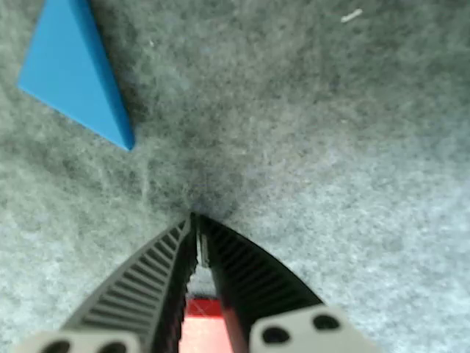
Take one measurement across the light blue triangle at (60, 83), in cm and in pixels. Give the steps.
True size: about 2.3 cm
Endpoints: (30, 94), (110, 67)
Apparent size = sqrt((110 - 30)^2 + (94 - 67)^2) = 84 px
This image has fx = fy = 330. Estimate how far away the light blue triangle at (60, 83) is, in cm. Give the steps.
Distance from the camera = focal length * true size / apparent size = 330 * 2.3 / 84 = 9.0 cm
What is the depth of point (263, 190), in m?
0.109
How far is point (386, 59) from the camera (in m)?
0.088
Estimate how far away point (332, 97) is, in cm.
9.4
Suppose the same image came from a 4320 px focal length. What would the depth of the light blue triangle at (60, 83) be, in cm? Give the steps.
Distance from the camera = focal length * true size / apparent size = 4320 * 2.3 / 84 = 118.3 cm
